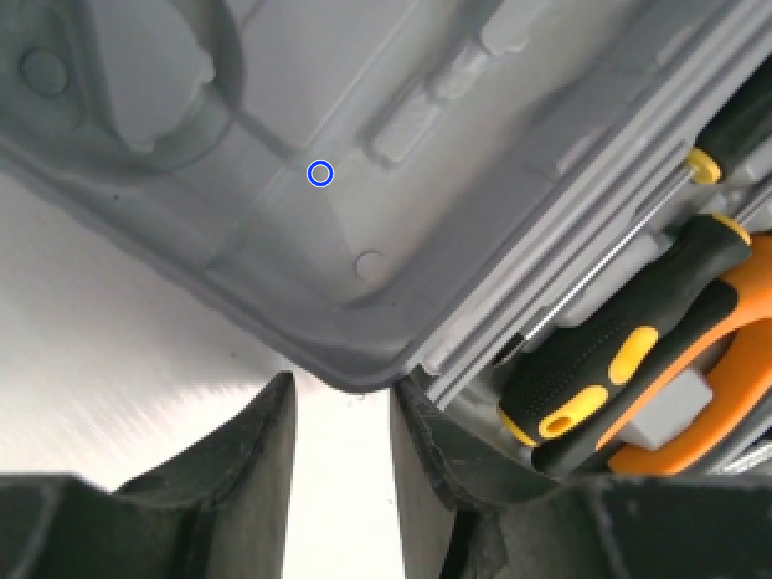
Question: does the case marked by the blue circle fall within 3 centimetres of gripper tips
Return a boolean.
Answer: false

